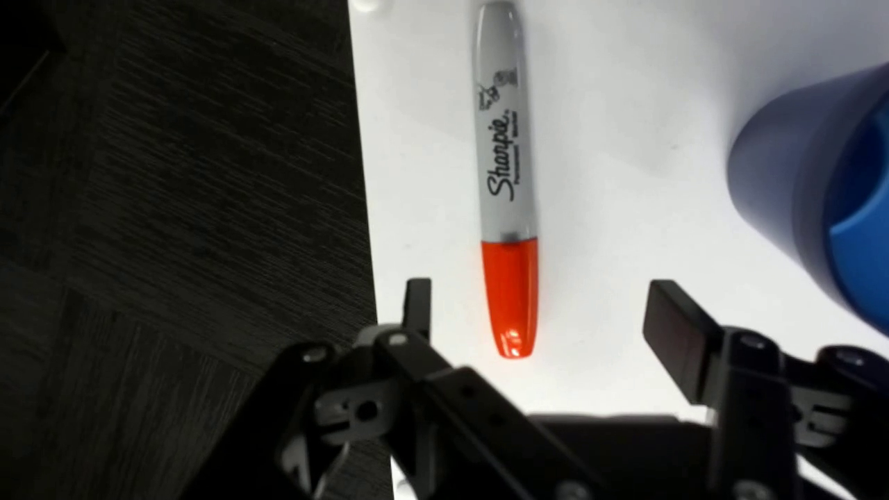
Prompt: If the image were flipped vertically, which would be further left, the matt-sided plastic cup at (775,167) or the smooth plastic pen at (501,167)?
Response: The smooth plastic pen

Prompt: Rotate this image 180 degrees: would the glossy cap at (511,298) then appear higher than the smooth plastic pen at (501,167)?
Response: Yes

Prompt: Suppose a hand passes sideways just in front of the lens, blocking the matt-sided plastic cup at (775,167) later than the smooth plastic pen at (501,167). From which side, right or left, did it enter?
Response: Left

